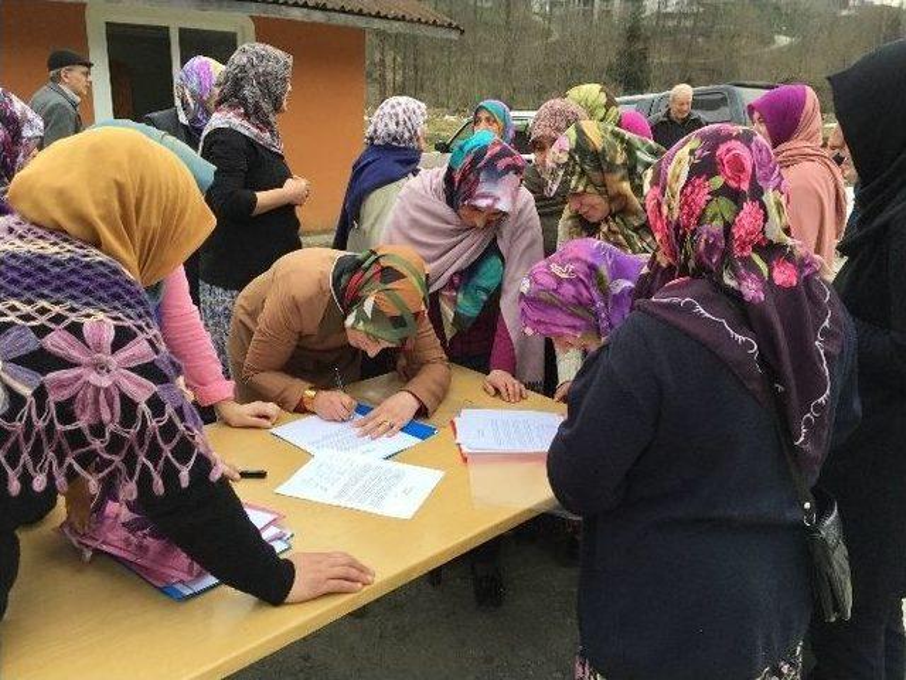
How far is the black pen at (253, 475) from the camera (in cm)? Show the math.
Edge pixels: (238, 474), (267, 474)
Actual size across the line of sight ≈ 6.4 cm
Apparent size = 267 − 238 = 29 px
Focal length ≈ 730 px
Distance = focal length × actual size / apparent size = 730 × 6.4 / 29 = 161.1 cm
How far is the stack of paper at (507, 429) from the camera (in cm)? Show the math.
Edge pixels: (452, 421), (562, 421)
Actual size across the line of sight ≈ 28.5 cm
Apparent size = 562 − 452 = 110 px
Distance = focal length × actual size / apparent size = 730 × 28.5 / 110 = 189.1 cm
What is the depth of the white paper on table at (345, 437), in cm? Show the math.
Edge pixels: (272, 429), (410, 448)
Actual size across the line of sight ≈ 34.8 cm
Apparent size = √((410 − 272)² + (448 − 429)²) = 139 px
Distance = focal length × actual size / apparent size = 730 × 34.8 / 139 = 182.8 cm
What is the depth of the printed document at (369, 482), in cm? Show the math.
Edge pixels: (276, 491), (443, 473)
Actual size across the line of sight ≈ 36.8 cm
Apparent size = √((443 − 276)² + (491 − 473)²) = 168 px
Distance = focal length × actual size / apparent size = 730 × 36.8 / 168 = 159.9 cm
